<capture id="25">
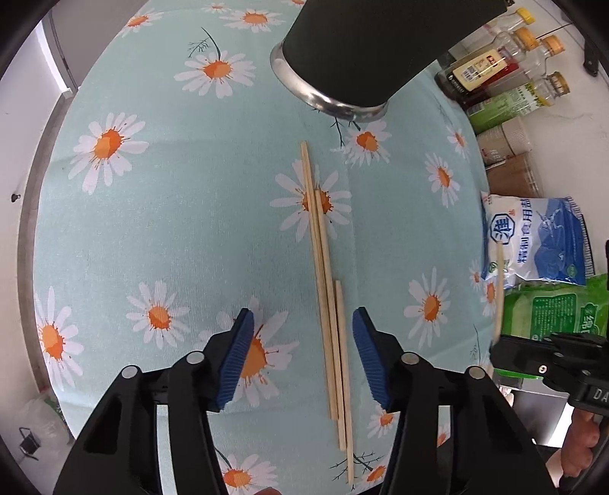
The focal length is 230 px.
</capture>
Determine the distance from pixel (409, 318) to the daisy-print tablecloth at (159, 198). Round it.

0.19 m

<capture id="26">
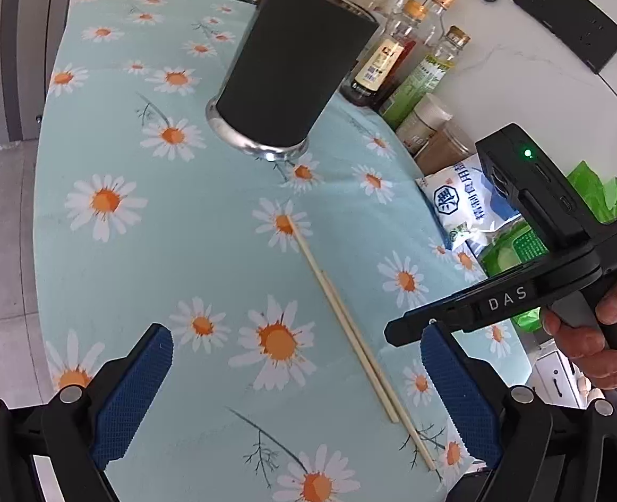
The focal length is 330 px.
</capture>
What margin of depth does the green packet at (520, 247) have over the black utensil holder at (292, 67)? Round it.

0.13 m

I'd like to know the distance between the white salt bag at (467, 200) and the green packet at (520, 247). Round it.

0.10 m

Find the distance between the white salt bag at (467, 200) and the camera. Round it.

0.39 m

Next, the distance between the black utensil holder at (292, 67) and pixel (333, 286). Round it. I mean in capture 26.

0.18 m

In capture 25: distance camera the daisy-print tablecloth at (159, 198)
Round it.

0.11 m

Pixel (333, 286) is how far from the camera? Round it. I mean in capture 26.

0.27 m

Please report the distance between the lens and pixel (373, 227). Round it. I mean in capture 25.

0.16 m

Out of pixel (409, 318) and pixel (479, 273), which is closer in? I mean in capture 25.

pixel (409, 318)

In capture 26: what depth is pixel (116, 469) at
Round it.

0.13 m

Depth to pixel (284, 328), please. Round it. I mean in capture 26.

0.23 m

